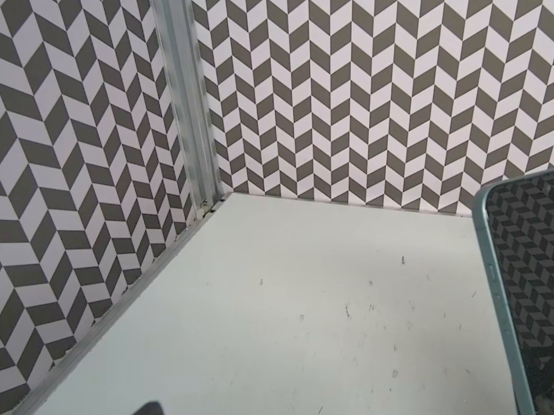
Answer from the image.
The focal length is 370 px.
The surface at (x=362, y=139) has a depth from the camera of 47.7 centimetres.
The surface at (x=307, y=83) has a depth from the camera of 47.0 centimetres.
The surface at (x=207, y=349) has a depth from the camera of 31.7 centimetres.
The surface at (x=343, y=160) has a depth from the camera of 50.1 centimetres.
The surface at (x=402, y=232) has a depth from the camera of 42.2 centimetres.
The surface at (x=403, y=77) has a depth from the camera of 42.5 centimetres.
